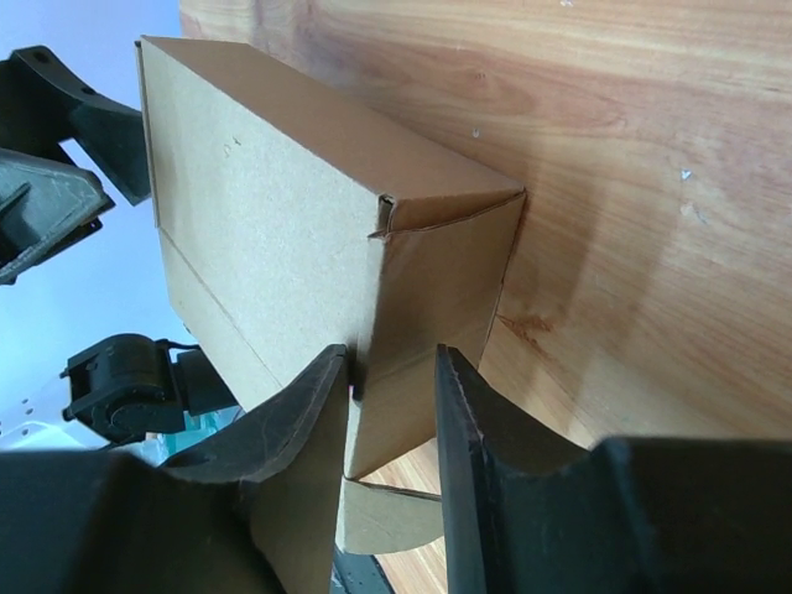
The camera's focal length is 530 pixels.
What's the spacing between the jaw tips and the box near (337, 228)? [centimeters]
3.8 centimeters

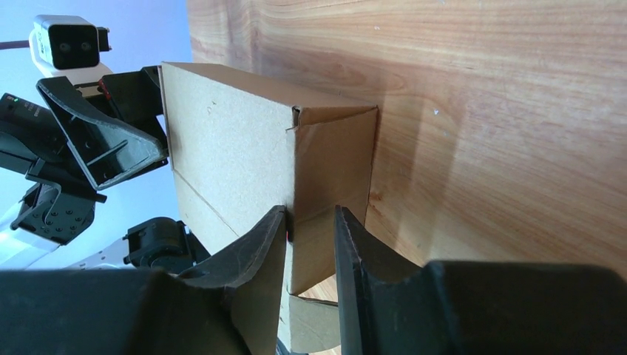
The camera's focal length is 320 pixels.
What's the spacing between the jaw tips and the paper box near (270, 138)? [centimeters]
3.7 centimeters

